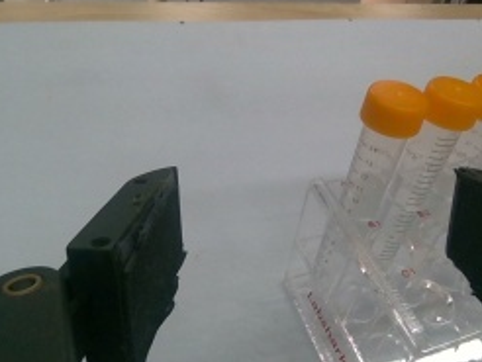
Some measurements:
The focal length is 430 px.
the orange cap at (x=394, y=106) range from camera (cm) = 13.6
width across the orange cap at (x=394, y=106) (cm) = 1.9
